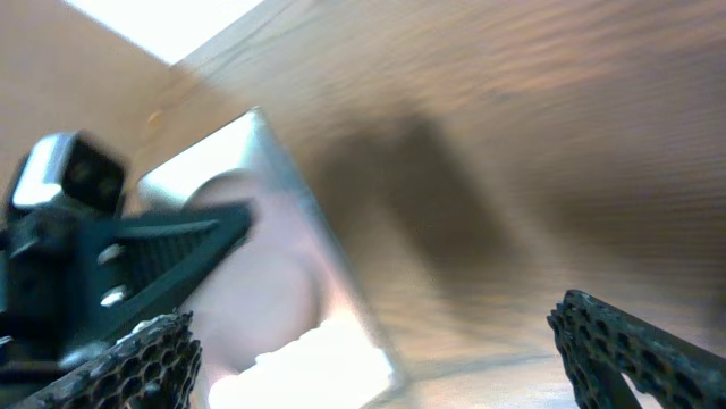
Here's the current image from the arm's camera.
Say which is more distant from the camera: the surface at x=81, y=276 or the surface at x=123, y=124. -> the surface at x=123, y=124
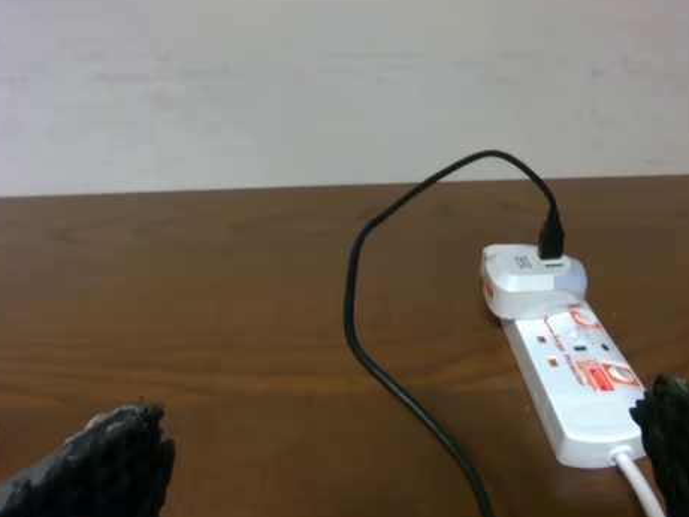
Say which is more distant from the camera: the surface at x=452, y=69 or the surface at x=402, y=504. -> the surface at x=452, y=69
